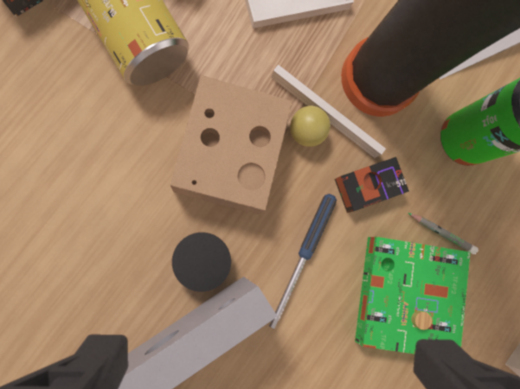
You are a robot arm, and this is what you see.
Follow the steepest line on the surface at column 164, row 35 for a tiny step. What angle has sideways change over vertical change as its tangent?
65°
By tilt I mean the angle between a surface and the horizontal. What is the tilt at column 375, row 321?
0°
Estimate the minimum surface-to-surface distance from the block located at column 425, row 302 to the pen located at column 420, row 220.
6 millimetres
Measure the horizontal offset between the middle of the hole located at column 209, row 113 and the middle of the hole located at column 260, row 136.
54 millimetres
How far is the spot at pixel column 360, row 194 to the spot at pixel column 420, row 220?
81 millimetres
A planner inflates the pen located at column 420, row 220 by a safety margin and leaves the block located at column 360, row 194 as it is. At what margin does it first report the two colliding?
22 millimetres
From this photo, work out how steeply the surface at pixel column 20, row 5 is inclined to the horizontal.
90°
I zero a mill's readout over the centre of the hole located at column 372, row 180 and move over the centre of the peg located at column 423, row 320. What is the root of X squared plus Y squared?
154 millimetres
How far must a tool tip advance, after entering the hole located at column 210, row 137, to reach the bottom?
18 millimetres
